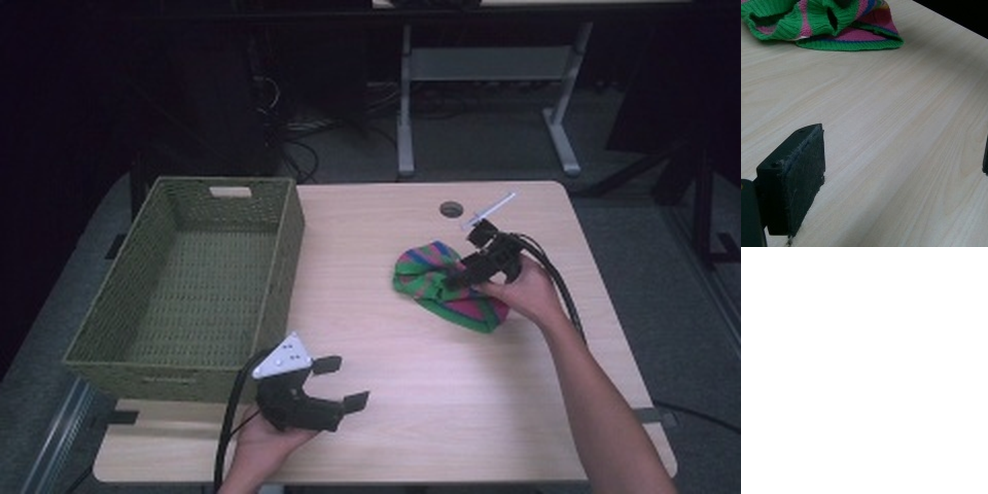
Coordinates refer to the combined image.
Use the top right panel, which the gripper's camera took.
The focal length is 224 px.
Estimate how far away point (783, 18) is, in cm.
26.8
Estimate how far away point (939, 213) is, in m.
0.165
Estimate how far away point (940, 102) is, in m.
0.260
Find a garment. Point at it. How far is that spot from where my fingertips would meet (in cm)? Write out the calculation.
Where the fingertips would meet: at (904, 138), depth ≈ 11.4 cm
Garment: at (822, 23), depth ≈ 25.7 cm
Ahead = object depth - fingertip depth = 25.7 - 11.4 = 14.3 cm
Right of the fingertips ≈ -8.2 cm
Down from the fingertips ≈ -12.3 cm
Total distance = √(ahead² + right² + down²) = √(14.3² + (-8.2)² + (-12.3)²) = 20.6 cm
